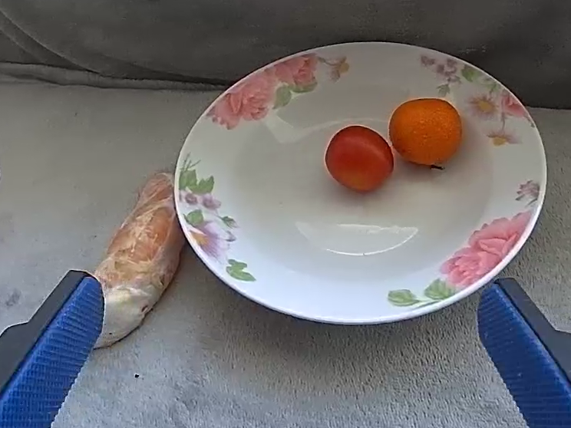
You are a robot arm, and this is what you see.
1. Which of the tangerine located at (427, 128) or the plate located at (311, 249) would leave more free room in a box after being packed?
the tangerine
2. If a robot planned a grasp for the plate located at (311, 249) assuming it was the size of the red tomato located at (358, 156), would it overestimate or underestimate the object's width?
underestimate
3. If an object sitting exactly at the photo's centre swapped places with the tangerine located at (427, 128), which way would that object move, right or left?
right
